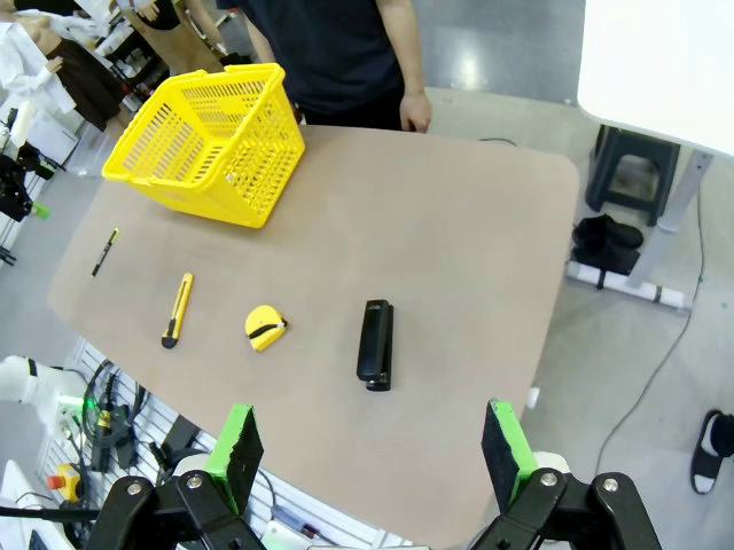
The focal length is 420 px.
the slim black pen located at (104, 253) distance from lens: 0.878 m
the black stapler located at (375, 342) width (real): 0.041 m
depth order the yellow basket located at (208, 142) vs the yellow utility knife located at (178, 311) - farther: the yellow basket
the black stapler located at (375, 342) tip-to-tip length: 0.118 m
